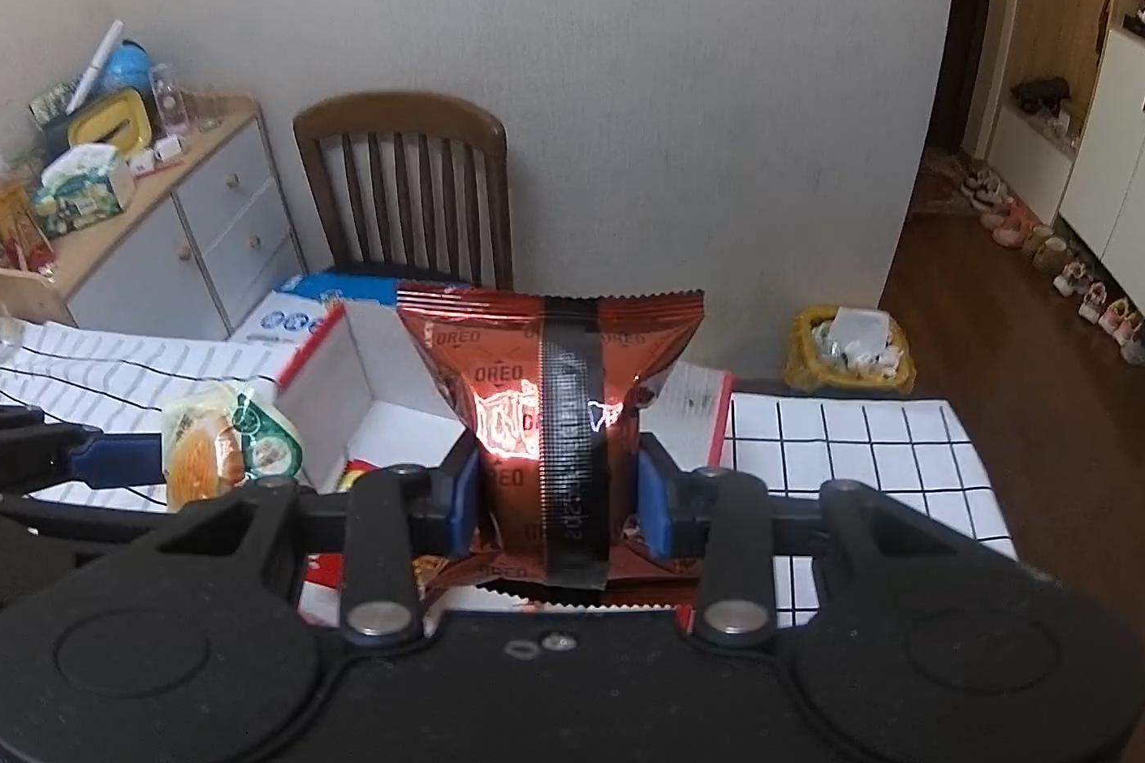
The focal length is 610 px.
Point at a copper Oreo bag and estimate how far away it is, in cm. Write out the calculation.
Pixel: (549, 378)
Edges: (541, 582), (550, 297)
Size in the image = √((550 - 541)² + (582 - 297)²) = 285 px
Actual size ≈ 6.3 cm
Distance = focal length · actual size / size in the image = 610 · 6.3 / 285 = 13.5 cm
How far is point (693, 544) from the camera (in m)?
0.090
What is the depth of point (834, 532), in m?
0.076
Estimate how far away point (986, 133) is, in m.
2.272
